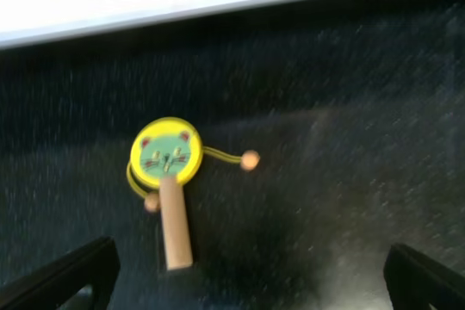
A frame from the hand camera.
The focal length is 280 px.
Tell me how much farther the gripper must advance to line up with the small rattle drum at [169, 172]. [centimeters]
8.8 cm
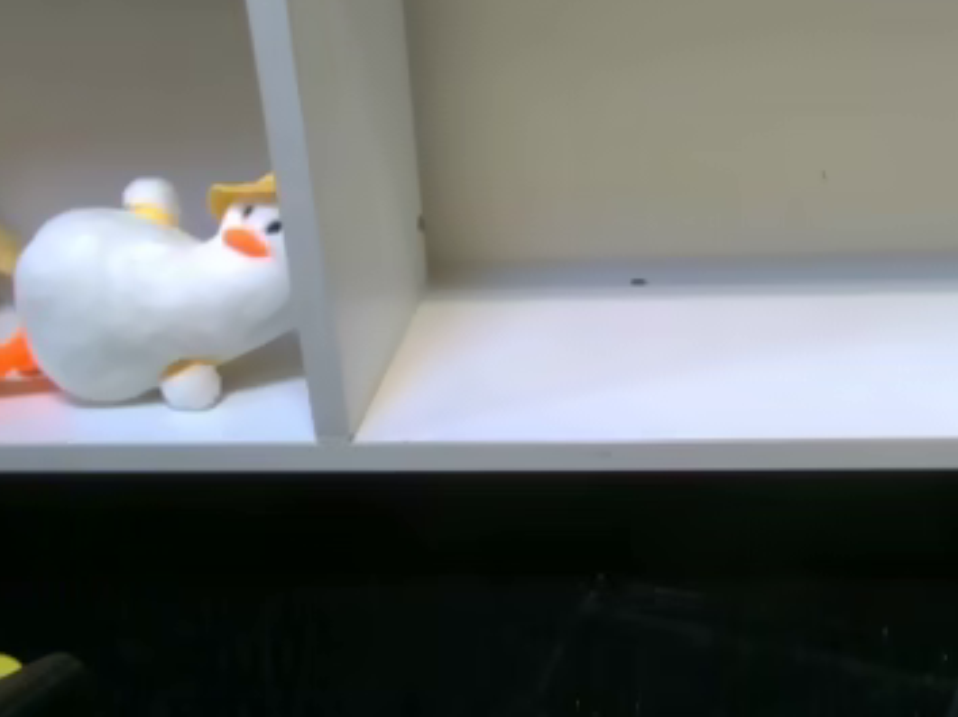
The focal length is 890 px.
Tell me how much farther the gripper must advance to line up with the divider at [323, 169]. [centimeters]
24.1 cm
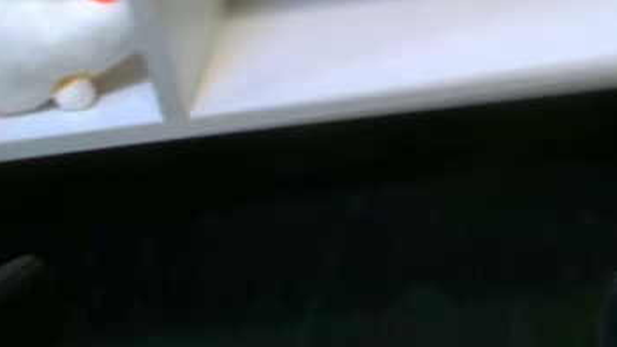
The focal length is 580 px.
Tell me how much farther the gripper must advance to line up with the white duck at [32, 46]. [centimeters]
21.9 cm
